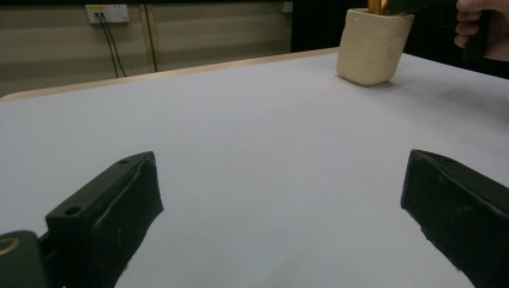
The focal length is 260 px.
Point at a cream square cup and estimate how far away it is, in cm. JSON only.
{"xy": [375, 33], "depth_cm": 38.6}
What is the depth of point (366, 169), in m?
0.25
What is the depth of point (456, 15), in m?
0.35
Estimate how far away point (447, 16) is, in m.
0.36
